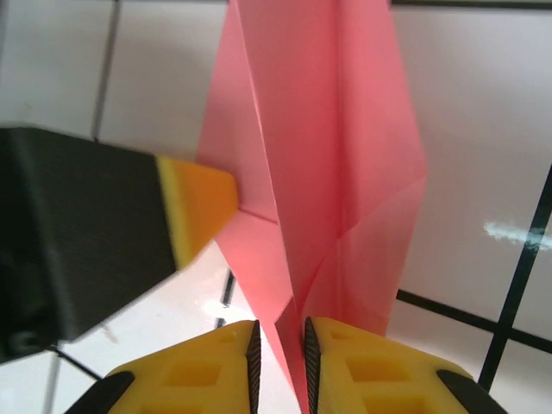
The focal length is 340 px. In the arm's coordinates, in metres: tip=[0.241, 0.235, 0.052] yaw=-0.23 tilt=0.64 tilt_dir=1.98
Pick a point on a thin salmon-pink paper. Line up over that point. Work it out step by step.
Thin salmon-pink paper: pixel (309, 122)
Where the gripper would land: (317, 309)
Offset right in the image ≈ -0.001 m
Offset up in the image ≈ 0.066 m
Image right, in the arm's axes = (cos(yaw), sin(yaw)) = (cos(-0.23), sin(-0.23)) = (0.974, -0.228)
Image up, in the arm's axes = (-sin(yaw), cos(yaw)) = (0.228, 0.974)
Move = offset right × image right + offset up × image up = -0.001 × (0.974, -0.228) + 0.066 × (0.228, 0.974) = (0.014, 0.065) m
Goal = tip + move = (0.241, 0.235) + (0.014, 0.065) = (0.255, 0.300) m
Distance to move = √(0.014² + 0.065²) = 0.066 m
Lined up already (within 0.02 m)? 0.066 ≥ 0.02, so no
